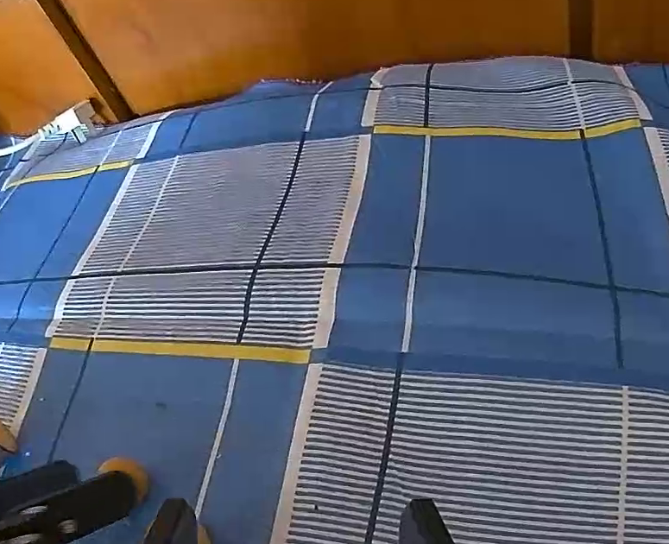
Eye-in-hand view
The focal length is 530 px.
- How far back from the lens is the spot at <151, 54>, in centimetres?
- around 40.1 centimetres
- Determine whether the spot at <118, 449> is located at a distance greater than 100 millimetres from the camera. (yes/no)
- yes
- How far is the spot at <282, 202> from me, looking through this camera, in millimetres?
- around 303 millimetres
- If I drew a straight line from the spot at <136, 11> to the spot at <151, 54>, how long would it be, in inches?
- around 1.7 inches
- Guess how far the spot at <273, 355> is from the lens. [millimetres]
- around 240 millimetres
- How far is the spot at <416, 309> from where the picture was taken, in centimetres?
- around 23.5 centimetres
